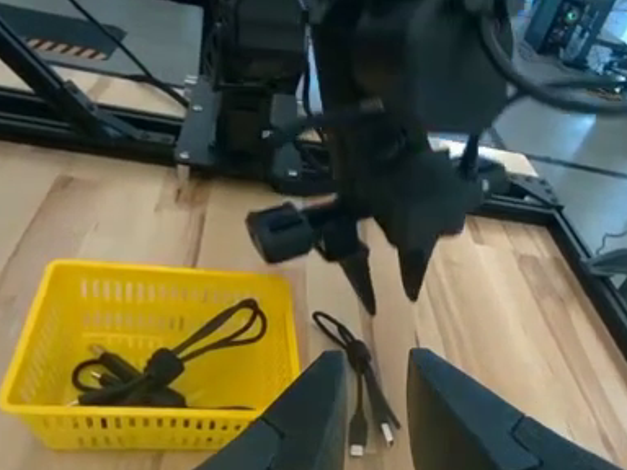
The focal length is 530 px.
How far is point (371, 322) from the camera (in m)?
0.440
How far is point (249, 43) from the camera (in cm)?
44.9
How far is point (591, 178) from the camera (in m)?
2.905
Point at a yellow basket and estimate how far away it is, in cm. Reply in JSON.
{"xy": [129, 309], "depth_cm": 35.8}
